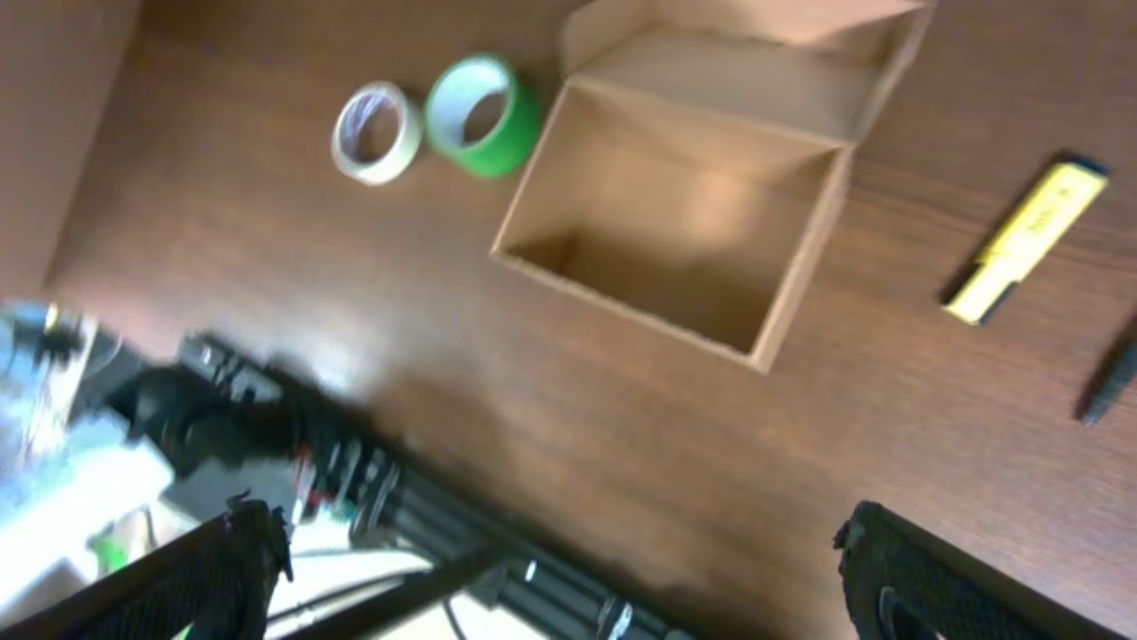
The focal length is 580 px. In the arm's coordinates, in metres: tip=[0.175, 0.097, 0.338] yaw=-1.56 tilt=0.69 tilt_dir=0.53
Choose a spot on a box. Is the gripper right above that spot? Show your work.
Box: at (681, 196)
Going straight down, the gripper lands at: (749, 436)
Gap right in the picture: about -0.044 m
Gap up in the picture: about 0.187 m
Picture right, in the arm's axes = (cos(yaw), sin(yaw)) = (cos(-1.56), sin(-1.56)) = (0.011, -1.000)
Picture up, in the arm's axes = (-sin(yaw), cos(yaw)) = (1.000, 0.011)
Move = gap right * picture right + gap up * picture up = -0.044 * (0.011, -1.000) + 0.187 * (1.000, 0.011) = (0.187, 0.046) m
Target = tip + move = (0.175, 0.097) + (0.187, 0.046) = (0.362, 0.143) m
Distance to move = sqrt(0.187^2 + 0.046^2) = 0.193 m
Lined up (within 0.02 m)? 0.193 >= 0.02, so no
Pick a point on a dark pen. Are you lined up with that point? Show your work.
Dark pen: at (1123, 370)
Going straight down, the gripper lands at: (749, 436)
Gap right in the picture: about 0.213 m
Gap up in the picture: about 0.043 m
Picture right, in the arm's axes = (cos(yaw), sin(yaw)) = (cos(-1.56), sin(-1.56)) = (0.011, -1.000)
Picture up, in the arm's axes = (-sin(yaw), cos(yaw)) = (1.000, 0.011)
Move = gap right * picture right + gap up * picture up = 0.213 * (0.011, -1.000) + 0.043 * (1.000, 0.011) = (0.045, -0.213) m
Target = tip + move = (0.175, 0.097) + (0.045, -0.213) = (0.220, -0.116) m
Distance to move = sqrt(0.045^2 + (-0.213)^2) = 0.218 m
Lined up (within 0.02 m)? 0.218 >= 0.02, so no
